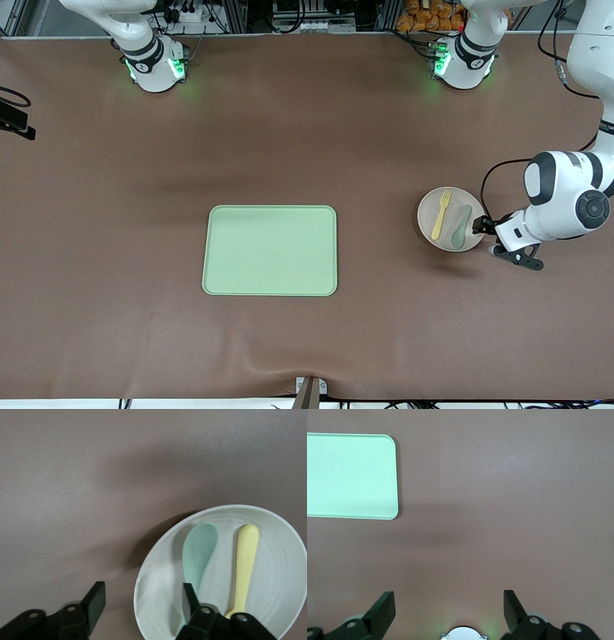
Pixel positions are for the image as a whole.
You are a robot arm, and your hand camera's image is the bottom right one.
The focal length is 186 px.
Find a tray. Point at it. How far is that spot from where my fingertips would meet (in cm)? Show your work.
Where the fingertips would meet: at (449, 593), depth ≈ 16.4 cm
Tray: at (352, 476), depth ≈ 60.4 cm
Ahead = object depth − fingertip depth = 60.4 − 16.4 = 44.0 cm
Right of the fingertips ≈ -34.6 cm
Down from the fingertips ≈ -22.1 cm
Straight-line distance = √(ahead² + right² + down²) = √(44.0² + (-34.6)² + (-22.1)²) = 60.2 cm
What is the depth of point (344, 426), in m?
0.572
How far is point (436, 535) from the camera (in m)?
0.639
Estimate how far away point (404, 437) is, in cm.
57.1
